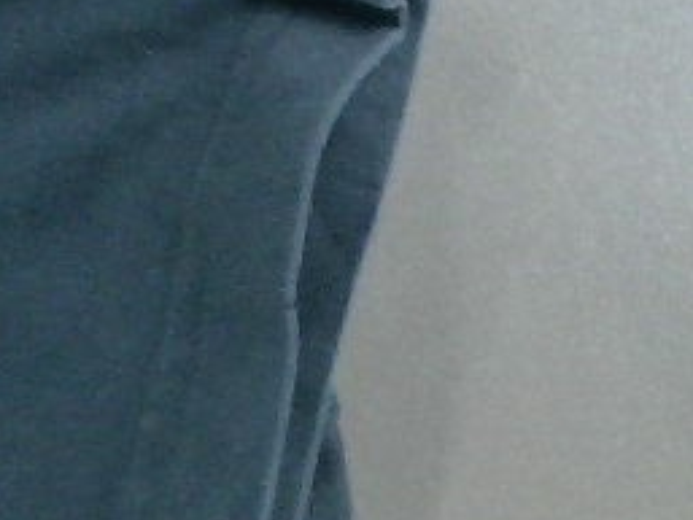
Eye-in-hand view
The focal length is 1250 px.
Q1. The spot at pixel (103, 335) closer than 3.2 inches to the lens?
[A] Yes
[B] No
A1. B

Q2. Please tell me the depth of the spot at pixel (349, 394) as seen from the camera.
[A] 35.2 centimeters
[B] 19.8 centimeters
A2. B

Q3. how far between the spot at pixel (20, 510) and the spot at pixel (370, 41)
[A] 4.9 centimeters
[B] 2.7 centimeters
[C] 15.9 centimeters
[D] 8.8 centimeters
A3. D

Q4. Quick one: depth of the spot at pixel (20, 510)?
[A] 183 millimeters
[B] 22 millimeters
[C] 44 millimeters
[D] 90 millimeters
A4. A

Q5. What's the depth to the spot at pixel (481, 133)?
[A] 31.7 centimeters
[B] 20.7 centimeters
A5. B

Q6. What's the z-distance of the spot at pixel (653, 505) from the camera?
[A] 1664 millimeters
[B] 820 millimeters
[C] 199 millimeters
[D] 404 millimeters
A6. C

